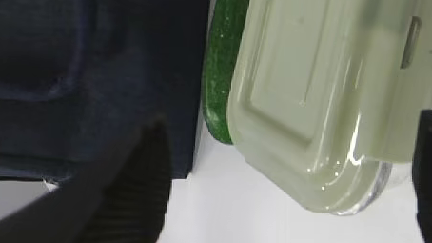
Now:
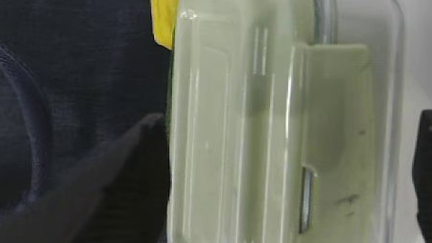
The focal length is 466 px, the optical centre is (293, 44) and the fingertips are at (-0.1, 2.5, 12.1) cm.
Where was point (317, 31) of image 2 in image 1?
out of view
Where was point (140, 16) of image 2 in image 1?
out of view
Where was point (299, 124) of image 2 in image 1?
out of view
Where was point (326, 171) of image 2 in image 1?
[427, 25]
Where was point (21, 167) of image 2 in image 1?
[49, 58]
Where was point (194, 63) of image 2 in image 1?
out of view
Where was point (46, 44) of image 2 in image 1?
out of view
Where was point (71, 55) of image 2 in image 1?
out of view
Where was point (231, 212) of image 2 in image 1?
[333, 58]
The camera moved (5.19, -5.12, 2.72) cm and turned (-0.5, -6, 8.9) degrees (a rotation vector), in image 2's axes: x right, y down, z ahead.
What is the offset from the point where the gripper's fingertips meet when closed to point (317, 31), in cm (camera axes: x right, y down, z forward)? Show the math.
Same point in image 1: out of view, so can't triangulate
Estimated depth ≈ 12.6 cm
Right of the camera = (x - centre x) × depth / focal length = (317 - 293) × 12.6 / 466 = 0.6 cm
Down from the camera = (y - centre y) × depth / focal length = (31 - 44) × 12.6 / 466 = -0.4 cm
Offset = (right, down, depth) - fingertips = (0.6, -0.4, 12.6) - (-0.1, 2.5, 12.1) = (0.7, -2.9, 0.5) cm
Between the fingers? no
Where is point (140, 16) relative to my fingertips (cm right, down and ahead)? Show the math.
Same point in image 1: out of view, so can't triangulate
Estimated depth ≈ 36.0 cm
Right of the camera = (x - centre x) × depth / focal length = (140 - 293) × 36.0 / 466 = -11.8 cm
Down from the camera = (y - centre y) × depth / focal length = (16 - 44) × 36.0 / 466 = -2.2 cm
Offset = (right, down, depth) - fingertips = (-11.8, -2.2, 36.0) - (-0.1, 2.5, 12.1) = (-11.7, -4.7, 23.9) cm
Between the fingers? no
